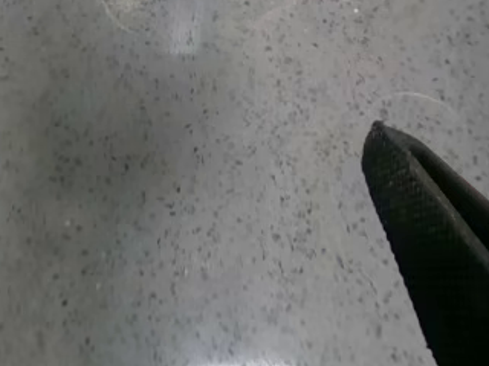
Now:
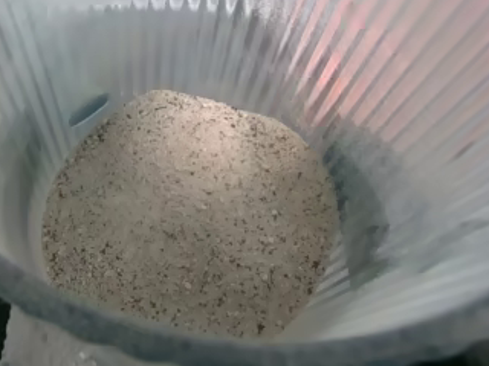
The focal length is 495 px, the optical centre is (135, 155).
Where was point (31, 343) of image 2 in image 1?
out of view
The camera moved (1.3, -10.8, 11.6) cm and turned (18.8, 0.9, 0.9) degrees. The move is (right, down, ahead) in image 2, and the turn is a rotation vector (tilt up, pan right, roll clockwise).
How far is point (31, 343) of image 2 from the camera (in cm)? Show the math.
Same point in image 1: out of view, so can't triangulate
Depth by eye ~ 22.0 cm
